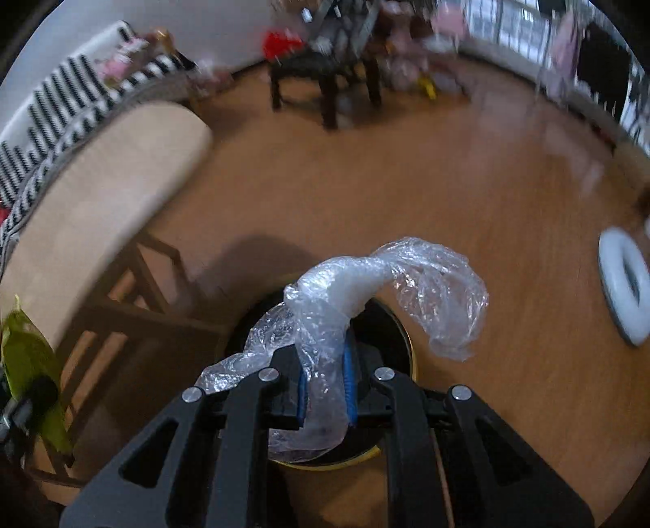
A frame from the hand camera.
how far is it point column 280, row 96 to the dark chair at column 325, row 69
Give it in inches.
About 15.8 inches
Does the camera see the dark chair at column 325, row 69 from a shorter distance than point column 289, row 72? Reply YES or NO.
YES
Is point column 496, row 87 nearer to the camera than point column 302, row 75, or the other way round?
Point column 302, row 75
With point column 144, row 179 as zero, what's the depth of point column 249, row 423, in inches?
About -5.1 inches
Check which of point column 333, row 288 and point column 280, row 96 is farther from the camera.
Point column 280, row 96
